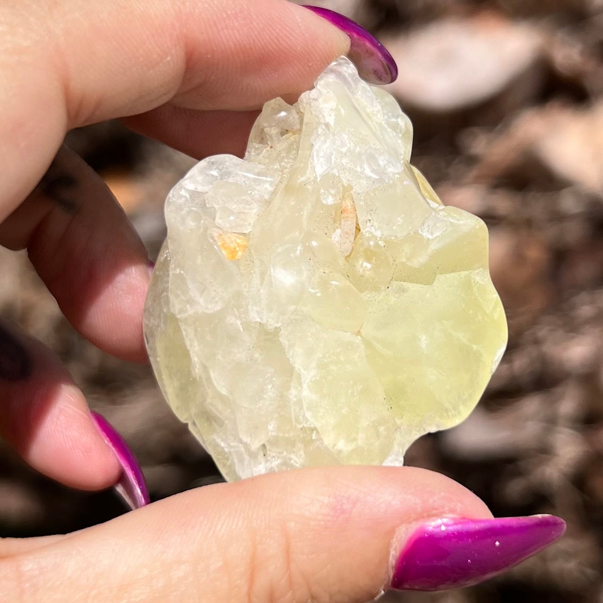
The real width of the quartz specimen at x=319, y=290 is roughly 4.9 cm.
Seen from the camera, the quartz specimen at x=319, y=290 lies at a depth of 13.8 cm.
